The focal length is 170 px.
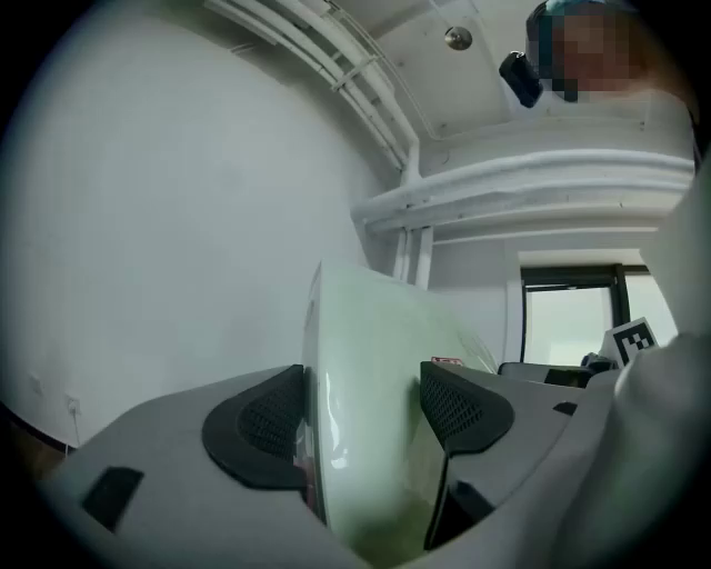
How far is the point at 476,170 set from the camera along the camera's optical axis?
0.671 m

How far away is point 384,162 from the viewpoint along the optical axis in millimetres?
1680

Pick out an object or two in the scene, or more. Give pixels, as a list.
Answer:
- board (366, 366)

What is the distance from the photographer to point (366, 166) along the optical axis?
143.0 cm

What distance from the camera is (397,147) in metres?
1.257

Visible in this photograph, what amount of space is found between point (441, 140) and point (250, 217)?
1.924 meters

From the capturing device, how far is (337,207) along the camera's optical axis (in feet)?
3.881

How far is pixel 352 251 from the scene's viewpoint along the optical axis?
1.307 meters

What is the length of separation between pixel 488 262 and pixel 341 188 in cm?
122.0

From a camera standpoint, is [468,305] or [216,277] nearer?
[216,277]

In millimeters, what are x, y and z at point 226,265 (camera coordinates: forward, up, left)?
(669, 89, 620)

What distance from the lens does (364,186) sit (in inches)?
55.75

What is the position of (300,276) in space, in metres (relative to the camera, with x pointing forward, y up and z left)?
(0.972, 0.047, 0.344)

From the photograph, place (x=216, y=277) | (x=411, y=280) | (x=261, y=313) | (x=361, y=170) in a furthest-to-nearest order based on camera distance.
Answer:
(x=361, y=170)
(x=411, y=280)
(x=261, y=313)
(x=216, y=277)

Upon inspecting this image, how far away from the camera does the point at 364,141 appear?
142.6 cm

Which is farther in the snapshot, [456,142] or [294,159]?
[456,142]

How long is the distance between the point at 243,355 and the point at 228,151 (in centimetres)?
106.2

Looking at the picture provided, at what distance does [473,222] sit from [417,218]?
1.477 feet
